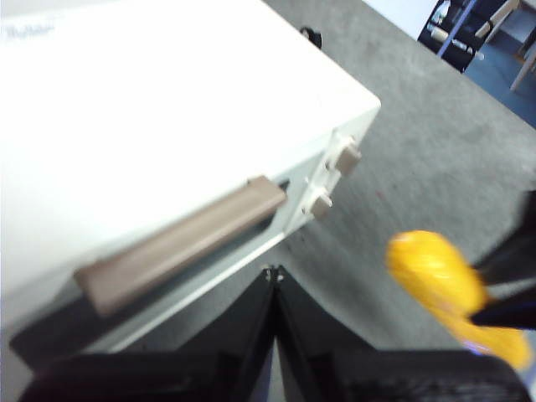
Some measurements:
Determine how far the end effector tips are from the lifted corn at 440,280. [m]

0.172 meters

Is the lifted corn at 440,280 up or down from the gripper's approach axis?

down

